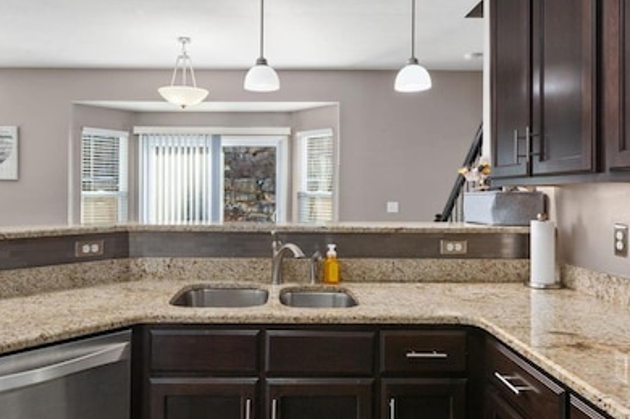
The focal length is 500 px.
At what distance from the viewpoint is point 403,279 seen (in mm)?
2439

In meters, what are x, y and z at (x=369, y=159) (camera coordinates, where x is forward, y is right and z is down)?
(5.77, 0.61, -0.59)

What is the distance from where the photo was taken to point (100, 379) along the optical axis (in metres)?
1.65

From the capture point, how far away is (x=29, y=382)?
1.46 metres

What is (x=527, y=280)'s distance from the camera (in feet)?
8.07

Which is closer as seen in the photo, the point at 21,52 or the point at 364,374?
the point at 364,374

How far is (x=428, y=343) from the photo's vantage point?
6.01ft

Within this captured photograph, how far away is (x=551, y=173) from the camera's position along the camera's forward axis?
1.85 metres

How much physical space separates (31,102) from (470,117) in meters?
5.10

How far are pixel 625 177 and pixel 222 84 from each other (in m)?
4.83

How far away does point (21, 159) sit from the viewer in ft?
18.3

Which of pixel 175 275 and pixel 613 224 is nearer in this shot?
pixel 613 224

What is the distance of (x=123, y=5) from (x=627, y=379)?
12.8 ft

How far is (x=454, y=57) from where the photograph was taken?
17.1 feet

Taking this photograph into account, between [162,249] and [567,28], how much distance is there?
1.93m

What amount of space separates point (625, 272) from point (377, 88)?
4137 mm

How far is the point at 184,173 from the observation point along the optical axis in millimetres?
6413

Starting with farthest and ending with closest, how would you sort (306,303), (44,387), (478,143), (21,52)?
(21,52)
(478,143)
(306,303)
(44,387)

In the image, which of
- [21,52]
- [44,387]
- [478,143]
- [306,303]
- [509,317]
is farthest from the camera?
[21,52]

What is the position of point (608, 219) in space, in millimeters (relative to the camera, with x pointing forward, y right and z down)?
(2061, 1172, 36)

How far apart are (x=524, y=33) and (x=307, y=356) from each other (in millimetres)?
1525

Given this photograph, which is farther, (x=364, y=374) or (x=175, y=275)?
(x=175, y=275)

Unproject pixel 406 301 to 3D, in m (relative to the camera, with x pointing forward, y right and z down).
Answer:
(2.04, 0.36, 0.37)
